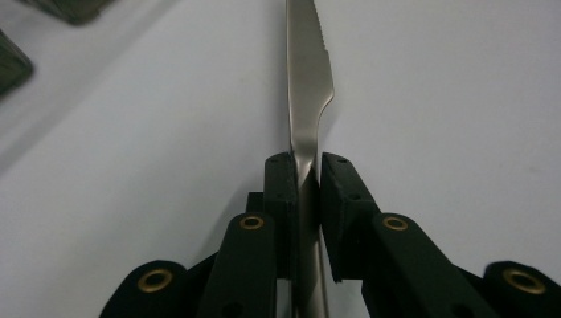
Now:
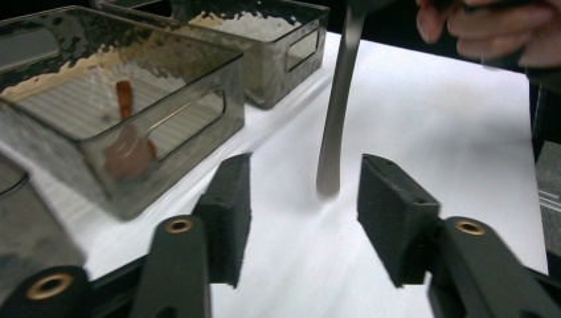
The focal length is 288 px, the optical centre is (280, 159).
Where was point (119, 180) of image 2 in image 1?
out of view
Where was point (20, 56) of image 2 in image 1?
out of view
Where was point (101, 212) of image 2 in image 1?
[42, 18]
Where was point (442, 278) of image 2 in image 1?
on the gripper
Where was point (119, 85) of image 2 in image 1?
out of view
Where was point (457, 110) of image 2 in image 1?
out of view
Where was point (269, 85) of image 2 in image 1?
out of view
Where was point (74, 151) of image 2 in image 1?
out of view
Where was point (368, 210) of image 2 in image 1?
on the gripper
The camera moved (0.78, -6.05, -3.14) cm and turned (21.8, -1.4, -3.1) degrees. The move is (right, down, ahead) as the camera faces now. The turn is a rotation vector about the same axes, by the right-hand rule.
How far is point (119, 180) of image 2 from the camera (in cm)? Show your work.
Same point in image 1: out of view, so can't triangulate
Depth ≈ 18.7 cm
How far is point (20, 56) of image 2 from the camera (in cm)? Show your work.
Same point in image 1: out of view, so can't triangulate
Depth ≈ 32.0 cm
